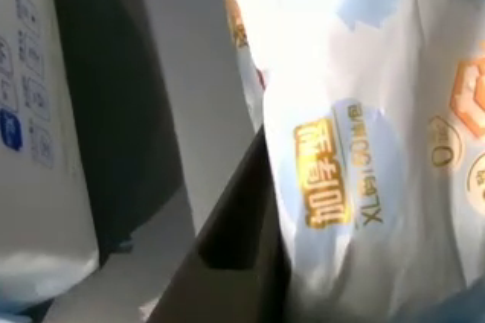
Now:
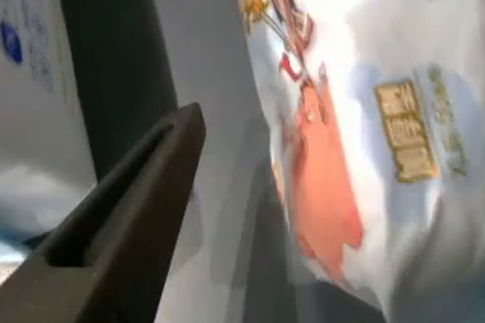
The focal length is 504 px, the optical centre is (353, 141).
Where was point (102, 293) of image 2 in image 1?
on the gripper
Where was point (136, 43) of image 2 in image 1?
[140, 100]
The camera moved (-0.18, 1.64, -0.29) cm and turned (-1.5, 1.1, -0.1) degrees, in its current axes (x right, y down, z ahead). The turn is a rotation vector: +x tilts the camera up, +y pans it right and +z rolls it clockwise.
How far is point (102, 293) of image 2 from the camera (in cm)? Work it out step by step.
Match in image 1: it moves with the camera, so can't triangulate
Estimated depth ≈ 7.6 cm
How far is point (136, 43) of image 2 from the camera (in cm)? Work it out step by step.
Match in image 1: (140, 100)
Lens distortion: small
Without the rotation = (140, 100) rotated by (1.5, -1.1, 0.1) degrees = (128, 86)
Disparity in y = 86 - 43 = 43 px
Pixels from centre = 86 - 141 = -55 px
Depth = (focal length × move down - pixels from centre × move ahead) / disparity = (504 × 1.64 - (-55) × (-0.29)) / 43 = (826.56 - 15.95) / 43 = 810.61 / 43 = 18.9 cm
